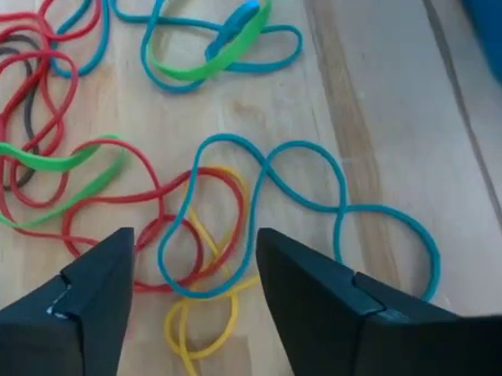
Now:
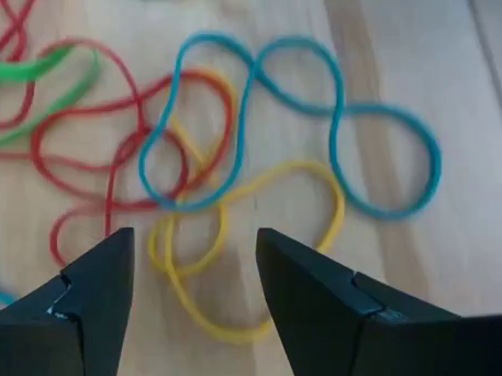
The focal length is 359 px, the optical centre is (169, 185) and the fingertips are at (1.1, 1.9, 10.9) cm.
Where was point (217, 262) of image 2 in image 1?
[226, 347]
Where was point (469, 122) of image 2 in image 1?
[466, 227]
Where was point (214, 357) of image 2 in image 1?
out of view
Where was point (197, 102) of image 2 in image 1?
[212, 196]
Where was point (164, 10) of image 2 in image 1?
[185, 111]
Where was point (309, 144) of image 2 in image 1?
[314, 240]
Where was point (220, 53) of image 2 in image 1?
[234, 153]
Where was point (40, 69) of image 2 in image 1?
[74, 163]
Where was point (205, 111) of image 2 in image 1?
[220, 204]
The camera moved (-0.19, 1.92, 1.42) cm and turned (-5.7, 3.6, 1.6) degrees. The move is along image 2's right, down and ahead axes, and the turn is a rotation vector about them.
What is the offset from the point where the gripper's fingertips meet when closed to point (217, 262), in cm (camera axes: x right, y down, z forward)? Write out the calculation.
Match in image 1: (226, 347)
Lens distortion: small
With the camera's turn undone = (226, 347) rotated by (5.7, -3.6, -1.6) degrees = (205, 303)
Disparity in y = 303 − 262 = 41 px
Pixels from centre = 303 − 185 = 118 px
Depth = (focal length × move down − pixels from centre × move ahead) / disparity = (359 × 1.92 − 118 × 1.42) / 41 = (689.28 − 167.56) / 41 = 521.72 / 41 = 12.7 cm
Right of the camera = (x − centre x) × depth / focal length = (217 − 169) × 12.7 / 359 = 1.7 cm
Down from the camera = (y − centre y) × depth / focal length = (262 − 185) × 12.7 / 359 = 2.7 cm
From the fingertips = (right, down, depth) − fingertips = (1.7, 2.7, 12.7) − (1.1, 1.9, 10.9) = (0.6, 0.8, 1.8) cm
Between the fingers? maybe
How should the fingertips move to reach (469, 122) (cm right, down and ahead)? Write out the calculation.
Match in image 1: (466, 227)
Lens distortion: small
With the camera's turn undone = (466, 227) rotated by (5.7, -3.6, -1.6) degrees = (429, 182)
Disparity in y = 182 − 122 = 60 px
Pixels from centre = 182 − 185 = -3 px
Depth = (focal length × move down − pixels from centre × move ahead) / disparity = (359 × 1.92 − (-3) × 1.42) / 60 = (689.28 − (-4.26)) / 60 = 693.54 / 60 = 11.6 cm
Right of the camera ≈ 9.9 cm
Down from the camera ≈ -2.1 cm
From the fingertips = (right, down, depth) − fingertips = (9.9, -2.1, 11.6) − (1.1, 1.9, 10.9) = (8.8, -4.0, 0.7) cm
Between the fingers? no
